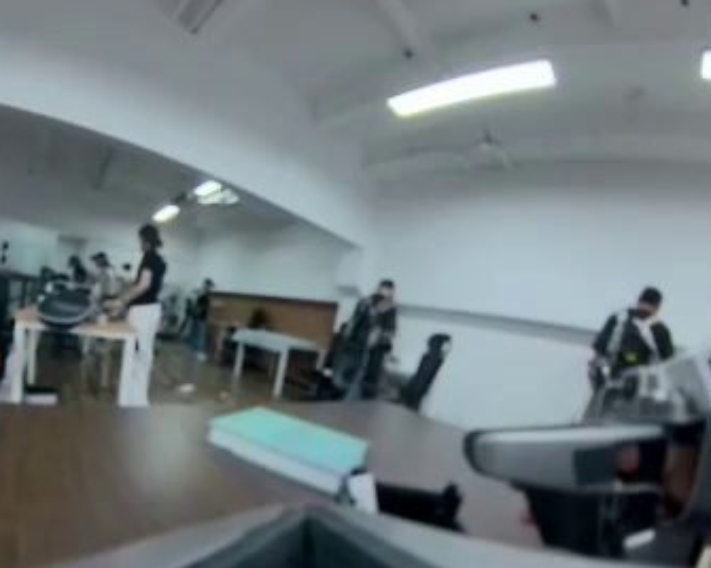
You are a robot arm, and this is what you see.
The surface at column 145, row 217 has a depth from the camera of 539 cm.
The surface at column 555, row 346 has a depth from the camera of 282 cm.
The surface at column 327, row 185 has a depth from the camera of 369 cm.
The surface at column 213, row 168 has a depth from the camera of 261 cm.
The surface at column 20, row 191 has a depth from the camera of 378 cm.
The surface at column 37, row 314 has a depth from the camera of 124 cm.
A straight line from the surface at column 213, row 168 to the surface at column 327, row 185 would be 141 cm long.
